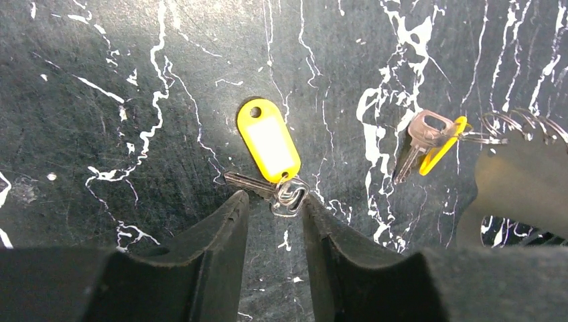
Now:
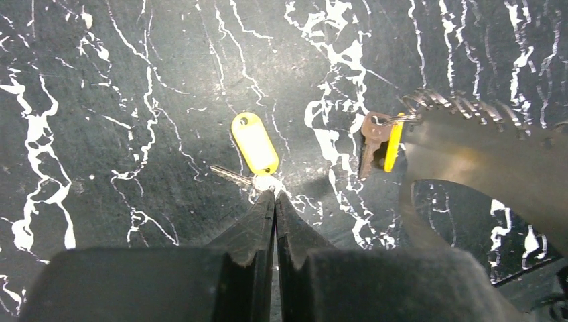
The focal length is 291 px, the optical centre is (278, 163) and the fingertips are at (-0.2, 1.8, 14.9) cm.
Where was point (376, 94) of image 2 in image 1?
[430, 88]
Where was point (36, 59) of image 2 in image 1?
out of view
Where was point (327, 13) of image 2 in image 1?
out of view
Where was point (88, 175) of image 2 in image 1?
[45, 173]
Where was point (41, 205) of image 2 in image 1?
out of view
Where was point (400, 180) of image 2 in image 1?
[425, 184]
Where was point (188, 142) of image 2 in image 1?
[211, 130]
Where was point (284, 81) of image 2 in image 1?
[345, 57]
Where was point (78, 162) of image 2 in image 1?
[24, 152]
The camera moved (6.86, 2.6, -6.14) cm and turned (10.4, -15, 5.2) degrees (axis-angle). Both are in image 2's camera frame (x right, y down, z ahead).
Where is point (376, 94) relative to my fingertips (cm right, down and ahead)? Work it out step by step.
In image 1: (430, 88)
Lens distortion: small
Without the rotation = (430, 88) rotated by (-10.4, 15, -5.2) degrees = (529, 114)
Disparity in x = 529 - 376 = 153 px
Pixels from centre = 529 - 278 = 251 px
Depth = (focal length × move right - pixels from centre × move ahead) / disparity = (291 × 6.86 - 251 × (-6.14)) / 153 = (1996.26 - (-1541.14)) / 153 = 3537.4 / 153 = 23.1 cm
Right of the camera = (x - centre x) × depth / focal length = (376 - 278) × 23.1 / 291 = 7.8 cm
Down from the camera = (y - centre y) × depth / focal length = (94 - 163) × 23.1 / 291 = -5.5 cm
From the fingertips = (right, down, depth) - fingertips = (7.8, -5.5, 23.1) - (-0.2, 1.8, 14.9) = (8.0, -7.3, 8.2) cm
Would the fingertips close on that exact spot? no
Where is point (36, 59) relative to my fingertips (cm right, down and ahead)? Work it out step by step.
In image 1: out of view, so can't triangulate
Depth by eye ≈ 18.0 cm
Right of the camera ≈ -15.2 cm
Down from the camera ≈ -6.6 cm
From the fingertips = (right, down, depth) - fingertips = (-15.2, -6.6, 18.0) - (-0.2, 1.8, 14.9) = (-15.0, -8.4, 3.1) cm
Would the fingertips close on that exact spot? no
